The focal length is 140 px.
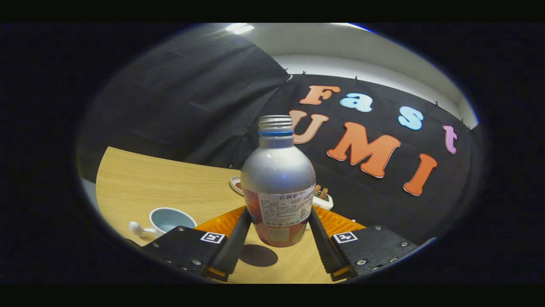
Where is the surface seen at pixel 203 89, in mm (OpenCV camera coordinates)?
(-445, -489, 666)

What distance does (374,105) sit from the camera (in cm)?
70.1

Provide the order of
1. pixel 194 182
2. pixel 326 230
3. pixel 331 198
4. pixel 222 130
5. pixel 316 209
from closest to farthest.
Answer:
pixel 326 230 → pixel 316 209 → pixel 194 182 → pixel 331 198 → pixel 222 130

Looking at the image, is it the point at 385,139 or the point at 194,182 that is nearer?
the point at 194,182

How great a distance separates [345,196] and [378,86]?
0.945 meters

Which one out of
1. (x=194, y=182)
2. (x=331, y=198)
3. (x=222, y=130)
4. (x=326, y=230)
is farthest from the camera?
(x=222, y=130)

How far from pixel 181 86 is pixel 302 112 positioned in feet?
2.821

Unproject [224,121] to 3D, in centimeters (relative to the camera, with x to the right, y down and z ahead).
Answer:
(-36.7, -30.4, 89.8)

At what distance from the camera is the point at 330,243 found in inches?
2.91

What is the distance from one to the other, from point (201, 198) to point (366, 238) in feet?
1.456

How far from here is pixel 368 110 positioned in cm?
72.3

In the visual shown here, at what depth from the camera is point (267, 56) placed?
2.725ft

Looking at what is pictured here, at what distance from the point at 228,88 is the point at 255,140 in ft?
1.584

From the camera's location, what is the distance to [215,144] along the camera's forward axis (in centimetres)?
89.6

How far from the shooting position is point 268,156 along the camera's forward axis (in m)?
0.102

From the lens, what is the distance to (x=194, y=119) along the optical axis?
2.378 ft

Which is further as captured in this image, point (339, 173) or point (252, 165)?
point (339, 173)

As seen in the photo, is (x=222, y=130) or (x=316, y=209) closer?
(x=316, y=209)

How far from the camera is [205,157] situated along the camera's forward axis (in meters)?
0.886

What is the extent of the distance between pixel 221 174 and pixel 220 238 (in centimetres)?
68.5

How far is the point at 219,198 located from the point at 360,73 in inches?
61.35

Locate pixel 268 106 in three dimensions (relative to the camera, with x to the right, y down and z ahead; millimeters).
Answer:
(-61, -484, 1044)

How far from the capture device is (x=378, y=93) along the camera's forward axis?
0.692 m
